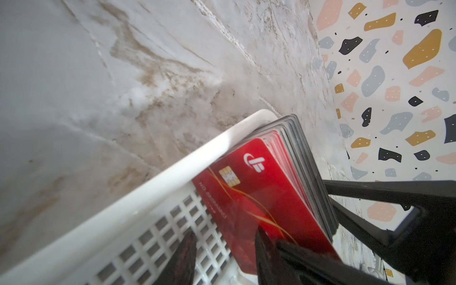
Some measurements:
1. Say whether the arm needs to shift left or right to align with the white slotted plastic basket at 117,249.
left
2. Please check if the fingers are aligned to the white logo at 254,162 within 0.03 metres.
nope
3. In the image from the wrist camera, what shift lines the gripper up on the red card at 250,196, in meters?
0.013 metres right and 0.030 metres up
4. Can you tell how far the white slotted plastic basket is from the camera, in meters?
0.072 metres
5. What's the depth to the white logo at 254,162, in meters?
0.074 metres
